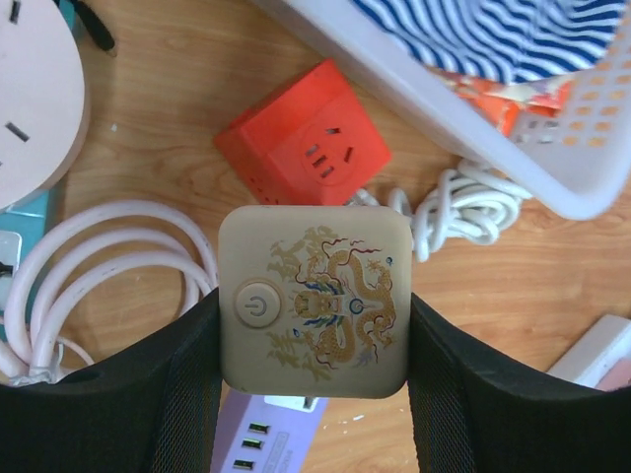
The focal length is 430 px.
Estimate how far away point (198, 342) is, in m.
0.096
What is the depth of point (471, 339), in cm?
9.8
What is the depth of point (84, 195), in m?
0.210
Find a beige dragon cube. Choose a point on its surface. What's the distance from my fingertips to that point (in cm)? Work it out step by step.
Where the fingertips would meet: at (317, 294), depth ≈ 14.9 cm
Beige dragon cube: at (314, 260), depth ≈ 12.2 cm
Ahead = object depth - fingertip depth = 12.2 - 14.9 = -2.7 cm
Right of the fingertips ≈ -0.1 cm
Down from the fingertips ≈ -1.3 cm
Distance = √(ahead² + right² + down²) = √((-2.7)² + (-0.1)² + (-1.3)²) = 3.0 cm
